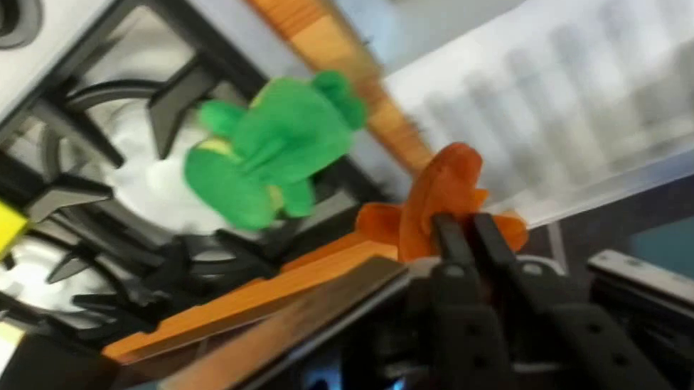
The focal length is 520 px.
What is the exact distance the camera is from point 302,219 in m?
0.24

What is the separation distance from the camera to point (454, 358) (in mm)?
86

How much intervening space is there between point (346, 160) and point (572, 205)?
0.12 meters

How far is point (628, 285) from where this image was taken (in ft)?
0.38

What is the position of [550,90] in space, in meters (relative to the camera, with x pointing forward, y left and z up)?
(0.205, -0.082, 0.042)

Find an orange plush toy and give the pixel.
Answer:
(451, 175)

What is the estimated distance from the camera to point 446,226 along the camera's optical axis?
153mm

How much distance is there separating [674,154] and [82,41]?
0.790ft

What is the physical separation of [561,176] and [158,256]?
20.0cm

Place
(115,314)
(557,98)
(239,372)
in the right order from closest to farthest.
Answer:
(239,372) → (557,98) → (115,314)

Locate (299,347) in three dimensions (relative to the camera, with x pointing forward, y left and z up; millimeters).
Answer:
(98, 9, -28)

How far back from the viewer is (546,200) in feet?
0.81

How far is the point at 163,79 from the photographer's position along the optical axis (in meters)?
0.20

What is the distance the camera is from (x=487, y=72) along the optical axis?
0.20 m

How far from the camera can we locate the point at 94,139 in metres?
0.21

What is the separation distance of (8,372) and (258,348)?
1.149 feet

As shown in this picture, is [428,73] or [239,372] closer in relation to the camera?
[239,372]
